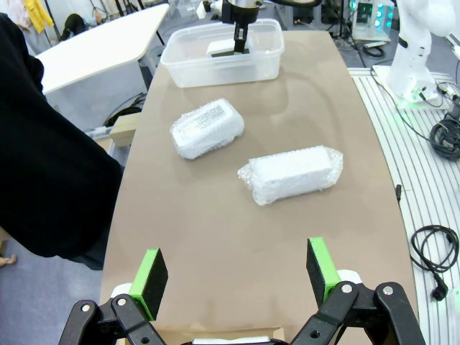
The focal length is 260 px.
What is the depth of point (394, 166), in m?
0.63
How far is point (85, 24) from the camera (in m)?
3.34
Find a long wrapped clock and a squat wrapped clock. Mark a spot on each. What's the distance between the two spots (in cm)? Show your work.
Long wrapped clock: pixel (291, 175), depth ≈ 43.0 cm
Squat wrapped clock: pixel (207, 129), depth ≈ 53.1 cm
Gap in the image plane ≈ 17.8 cm
Depth gap = 53.1 - 43.0 = 10.1 cm
Distance = √(gap in the image plane² + depth gap²) = √(17.8² + 10.1²) = 20.5 cm
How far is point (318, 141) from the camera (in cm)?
55.0
